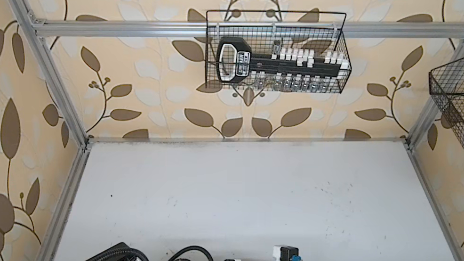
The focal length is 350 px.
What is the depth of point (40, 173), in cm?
100.6
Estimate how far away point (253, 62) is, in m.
0.856
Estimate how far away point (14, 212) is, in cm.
89.5
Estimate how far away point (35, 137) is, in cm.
98.6
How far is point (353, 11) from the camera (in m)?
0.908
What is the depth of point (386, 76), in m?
1.064
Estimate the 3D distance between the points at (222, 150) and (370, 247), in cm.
56.6
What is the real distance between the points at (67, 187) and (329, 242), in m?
0.857
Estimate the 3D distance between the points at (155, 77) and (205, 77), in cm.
27.5
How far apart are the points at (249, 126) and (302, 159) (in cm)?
21.9
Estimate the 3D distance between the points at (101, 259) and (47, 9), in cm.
74.6
